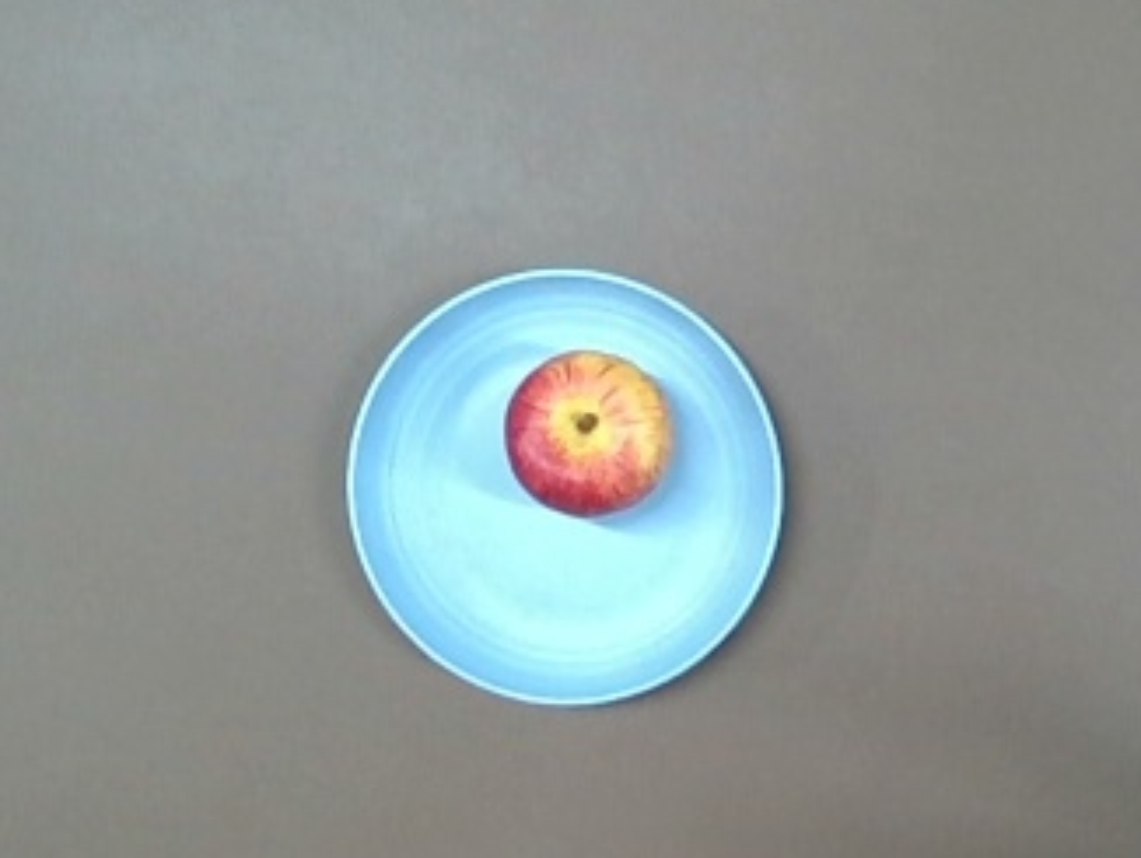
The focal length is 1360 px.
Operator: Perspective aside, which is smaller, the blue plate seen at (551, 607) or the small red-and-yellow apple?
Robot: The small red-and-yellow apple.
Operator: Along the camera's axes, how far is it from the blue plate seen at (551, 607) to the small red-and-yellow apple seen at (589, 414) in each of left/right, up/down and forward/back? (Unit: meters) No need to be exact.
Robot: Right by 0.02 m, up by 0.08 m and back by 0.06 m.
